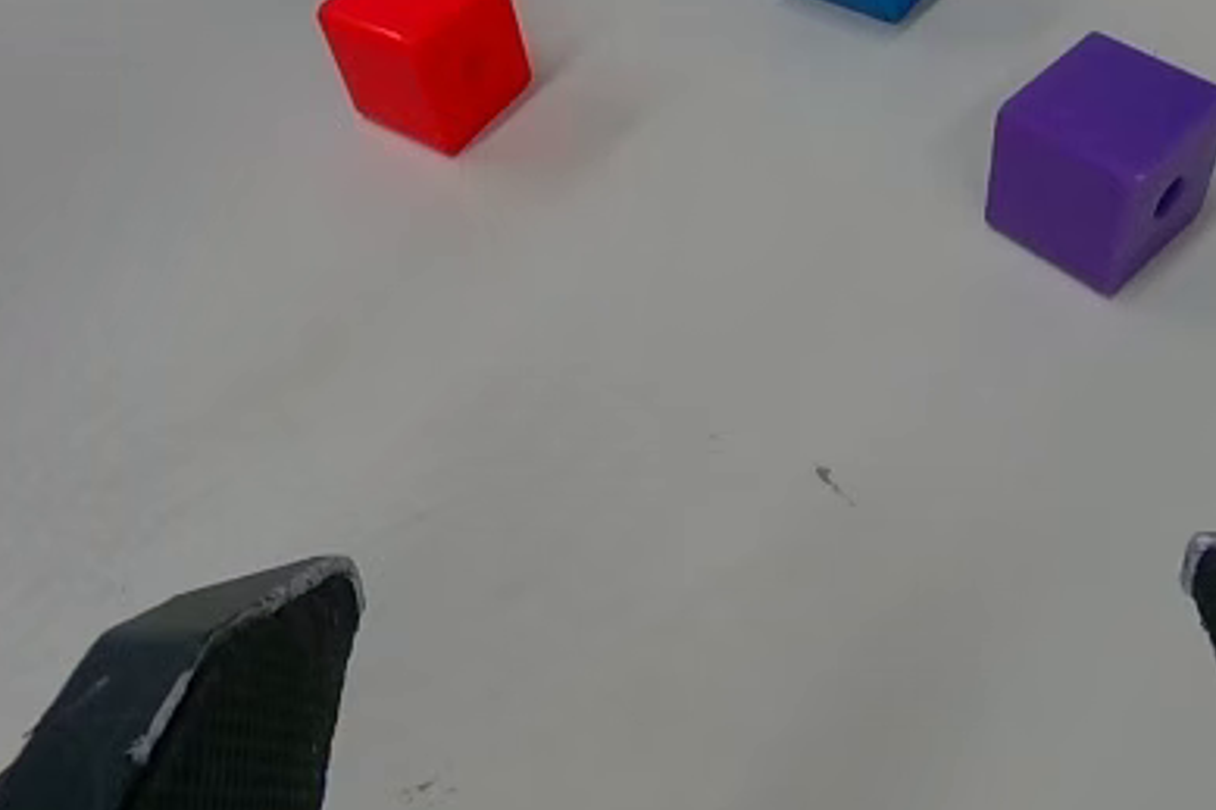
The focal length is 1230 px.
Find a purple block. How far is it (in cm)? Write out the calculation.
Pixel: (1108, 161)
Edges: (1053, 263), (1147, 55)
Apparent span = √((1147 - 1053)² + (263 - 55)²) = 228 px
Real span ≈ 3.9 cm
Distance from the camera = focal length × real span / apparent span = 1230 × 3.9 / 228 = 21.0 cm
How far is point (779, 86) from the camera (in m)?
0.264
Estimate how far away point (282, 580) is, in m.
0.093
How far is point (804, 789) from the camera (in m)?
0.171
